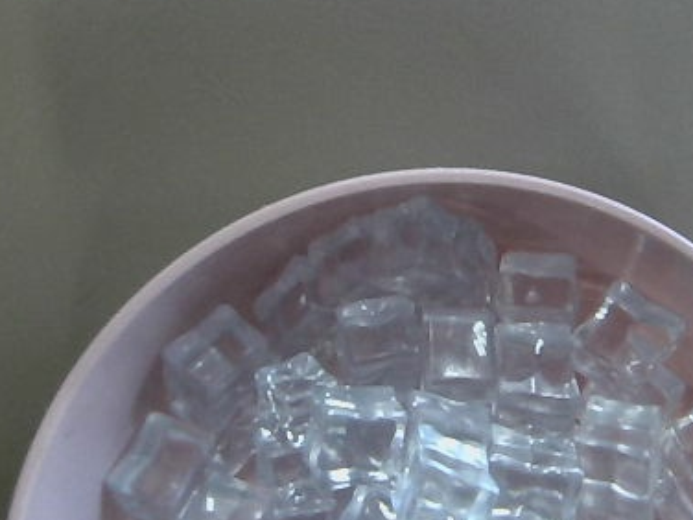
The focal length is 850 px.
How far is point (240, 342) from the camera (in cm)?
24.8
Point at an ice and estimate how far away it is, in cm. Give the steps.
Position in the image: (152, 480)
Opposite edges: (128, 450), (190, 490)
Size in pixels = sqrt((190 - 128)^2 + (490 - 450)^2) = 74 px
Real size: about 2.1 cm
Depth = focal length * real size / size in pixels = 850 * 2.1 / 74 = 24.1 cm
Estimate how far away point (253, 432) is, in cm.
24.5
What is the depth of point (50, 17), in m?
0.292
